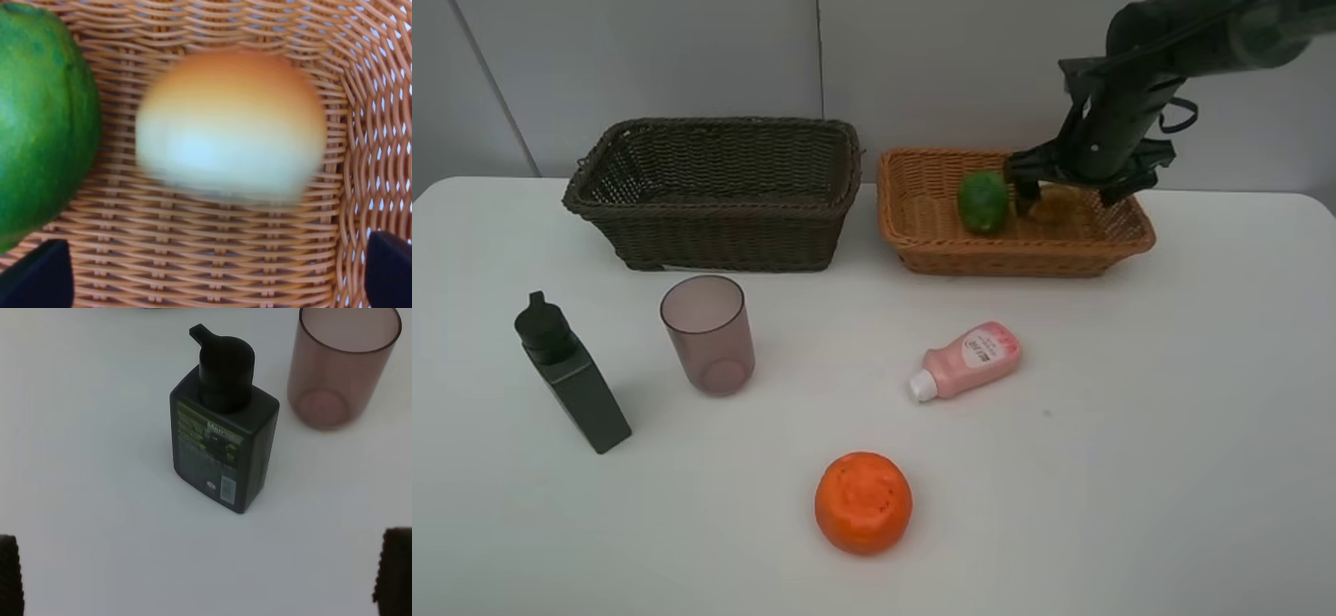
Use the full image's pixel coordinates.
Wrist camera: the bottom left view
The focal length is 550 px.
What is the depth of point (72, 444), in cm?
44.3
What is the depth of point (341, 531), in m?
0.391
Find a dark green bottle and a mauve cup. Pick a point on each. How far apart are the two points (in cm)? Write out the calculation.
Dark green bottle: pixel (224, 430), depth: about 32.8 cm
Mauve cup: pixel (342, 357), depth: about 36.2 cm
Offset in the image plane: about 9.3 cm
Depth offset = 36.2 - 32.8 = 3.4 cm
Straight-line distance = sqrt(offset in the image plane^2 + depth offset^2) = sqrt(9.3^2 + 3.4^2) = 9.9 cm
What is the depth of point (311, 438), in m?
0.440
